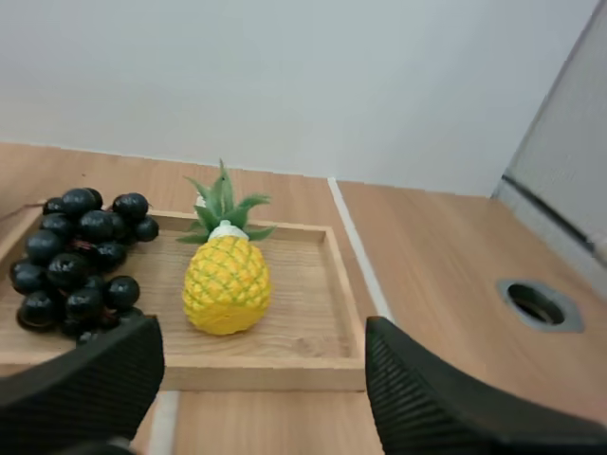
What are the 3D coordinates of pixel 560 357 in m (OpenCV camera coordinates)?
(0.218, 0.109, 0.312)

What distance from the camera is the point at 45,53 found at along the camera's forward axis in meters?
0.376

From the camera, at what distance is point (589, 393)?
0.937ft

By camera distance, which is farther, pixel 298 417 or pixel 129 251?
pixel 129 251

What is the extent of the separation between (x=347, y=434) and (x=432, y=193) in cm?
39.0

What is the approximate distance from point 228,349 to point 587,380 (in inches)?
11.38

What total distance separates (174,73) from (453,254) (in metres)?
0.371

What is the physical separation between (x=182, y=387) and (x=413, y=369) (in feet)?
0.614

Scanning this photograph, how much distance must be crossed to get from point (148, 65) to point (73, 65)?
7.7 cm

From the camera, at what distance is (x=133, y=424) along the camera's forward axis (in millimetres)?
96

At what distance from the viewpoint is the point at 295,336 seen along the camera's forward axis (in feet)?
0.875

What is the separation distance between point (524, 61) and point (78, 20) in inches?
19.78

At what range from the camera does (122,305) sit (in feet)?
0.743

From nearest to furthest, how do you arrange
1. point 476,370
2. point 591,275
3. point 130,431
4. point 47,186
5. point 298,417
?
point 130,431, point 298,417, point 476,370, point 47,186, point 591,275

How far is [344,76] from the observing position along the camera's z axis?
0.430m

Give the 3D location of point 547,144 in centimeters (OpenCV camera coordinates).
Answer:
(32.0, -11.5, 48.2)

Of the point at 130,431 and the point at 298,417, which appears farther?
the point at 298,417

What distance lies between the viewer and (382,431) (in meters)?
0.093

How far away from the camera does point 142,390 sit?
10.1 cm

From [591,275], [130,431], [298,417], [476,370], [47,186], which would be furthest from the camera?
[591,275]

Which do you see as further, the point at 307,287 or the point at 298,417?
the point at 307,287

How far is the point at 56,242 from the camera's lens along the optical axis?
22.9cm

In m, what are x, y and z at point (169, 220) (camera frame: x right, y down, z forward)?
(-0.123, -0.010, 0.330)
